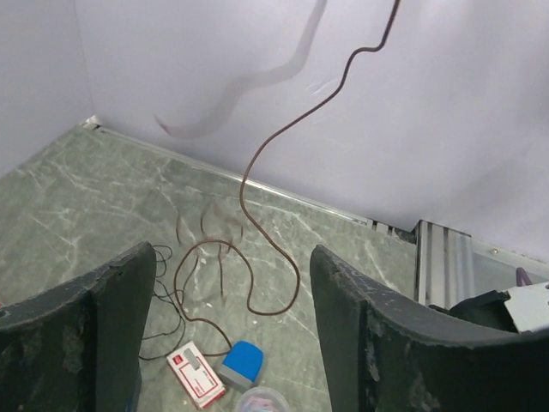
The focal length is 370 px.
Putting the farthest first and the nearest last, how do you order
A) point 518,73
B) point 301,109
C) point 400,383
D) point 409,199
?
1. point 409,199
2. point 301,109
3. point 518,73
4. point 400,383

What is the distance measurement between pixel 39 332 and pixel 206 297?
466mm

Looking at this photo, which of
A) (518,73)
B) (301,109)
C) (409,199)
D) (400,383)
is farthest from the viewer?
(409,199)

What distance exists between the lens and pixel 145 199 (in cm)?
62.4

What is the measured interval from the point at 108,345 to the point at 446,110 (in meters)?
0.589

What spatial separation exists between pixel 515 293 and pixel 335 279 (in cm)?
37.4

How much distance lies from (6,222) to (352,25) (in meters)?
0.592

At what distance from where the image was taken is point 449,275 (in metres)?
0.627

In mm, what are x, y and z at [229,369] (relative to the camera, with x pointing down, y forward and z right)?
(192, 429, -53)

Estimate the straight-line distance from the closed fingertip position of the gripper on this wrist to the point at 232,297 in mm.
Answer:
393

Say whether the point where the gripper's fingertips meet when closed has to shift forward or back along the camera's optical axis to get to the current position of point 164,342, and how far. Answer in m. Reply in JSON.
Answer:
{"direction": "forward", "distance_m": 0.310}

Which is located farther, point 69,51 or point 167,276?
point 69,51

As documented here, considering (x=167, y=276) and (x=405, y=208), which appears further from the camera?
(x=405, y=208)

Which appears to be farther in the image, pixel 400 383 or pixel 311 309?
pixel 311 309

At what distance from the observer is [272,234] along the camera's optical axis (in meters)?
0.621

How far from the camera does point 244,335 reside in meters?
0.486

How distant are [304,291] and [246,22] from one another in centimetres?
41.9

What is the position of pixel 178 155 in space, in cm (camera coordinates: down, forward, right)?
(-9.9, 72.3, -19.0)

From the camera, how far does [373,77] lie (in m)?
0.570

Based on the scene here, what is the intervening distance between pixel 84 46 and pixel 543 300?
31.41 inches

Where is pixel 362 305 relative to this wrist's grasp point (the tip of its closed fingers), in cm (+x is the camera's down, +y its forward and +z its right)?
(0.5, -6.1, 3.8)

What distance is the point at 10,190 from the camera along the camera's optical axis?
1.910 ft

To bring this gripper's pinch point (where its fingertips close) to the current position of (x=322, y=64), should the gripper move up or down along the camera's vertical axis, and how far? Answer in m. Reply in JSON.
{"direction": "up", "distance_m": 0.236}

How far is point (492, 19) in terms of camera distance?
48.3 cm

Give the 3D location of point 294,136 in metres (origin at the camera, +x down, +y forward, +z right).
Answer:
(-0.126, 0.672, 0.035)

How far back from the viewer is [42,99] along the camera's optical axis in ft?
2.070

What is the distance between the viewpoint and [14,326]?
0.204 feet
